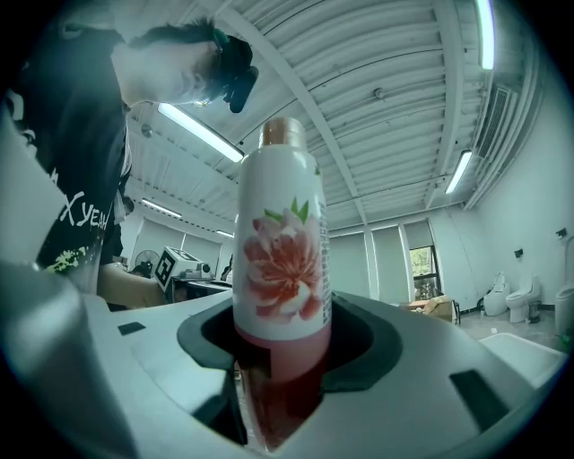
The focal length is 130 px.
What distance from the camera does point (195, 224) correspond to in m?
4.784

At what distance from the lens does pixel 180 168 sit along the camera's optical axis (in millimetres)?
2023

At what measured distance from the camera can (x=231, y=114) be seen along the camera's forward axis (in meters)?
1.249

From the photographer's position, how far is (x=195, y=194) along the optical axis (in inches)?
113.67

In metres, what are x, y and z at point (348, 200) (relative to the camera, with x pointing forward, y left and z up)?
(2.782, -1.342, 0.599)

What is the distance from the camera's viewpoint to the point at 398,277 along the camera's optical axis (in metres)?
2.699

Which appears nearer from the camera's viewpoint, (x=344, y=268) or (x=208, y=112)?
(x=208, y=112)

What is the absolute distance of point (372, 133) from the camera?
1.357 metres

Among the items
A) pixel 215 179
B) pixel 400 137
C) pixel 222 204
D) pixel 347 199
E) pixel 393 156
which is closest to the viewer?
pixel 400 137

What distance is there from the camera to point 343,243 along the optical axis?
3779 millimetres

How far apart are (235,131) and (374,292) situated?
14.172 feet

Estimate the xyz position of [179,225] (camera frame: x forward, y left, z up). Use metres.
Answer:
(4.494, 4.182, 0.089)

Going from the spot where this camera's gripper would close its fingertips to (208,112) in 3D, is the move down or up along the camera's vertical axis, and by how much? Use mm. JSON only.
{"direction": "up", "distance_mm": 1423}

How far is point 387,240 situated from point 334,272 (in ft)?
5.573

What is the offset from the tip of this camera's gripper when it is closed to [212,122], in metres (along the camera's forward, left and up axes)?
(1.210, 0.930, 1.376)

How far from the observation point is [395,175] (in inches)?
77.34

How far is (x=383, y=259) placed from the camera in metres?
3.053

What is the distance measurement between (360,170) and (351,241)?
223.9 cm

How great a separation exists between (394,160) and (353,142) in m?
0.795

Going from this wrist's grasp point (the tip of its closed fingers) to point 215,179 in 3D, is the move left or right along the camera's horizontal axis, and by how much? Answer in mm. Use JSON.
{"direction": "left", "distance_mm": 1328}

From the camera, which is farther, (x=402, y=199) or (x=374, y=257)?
(x=374, y=257)

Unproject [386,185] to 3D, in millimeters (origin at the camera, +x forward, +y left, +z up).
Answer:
(2236, -1931, 832)

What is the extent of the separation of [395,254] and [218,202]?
4721 mm

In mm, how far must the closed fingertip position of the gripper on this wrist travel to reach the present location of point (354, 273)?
3923

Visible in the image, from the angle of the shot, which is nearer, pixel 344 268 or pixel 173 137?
pixel 173 137

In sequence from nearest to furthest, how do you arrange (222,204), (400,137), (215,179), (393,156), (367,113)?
(367,113)
(400,137)
(393,156)
(215,179)
(222,204)

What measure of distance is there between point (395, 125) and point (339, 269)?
11.414ft
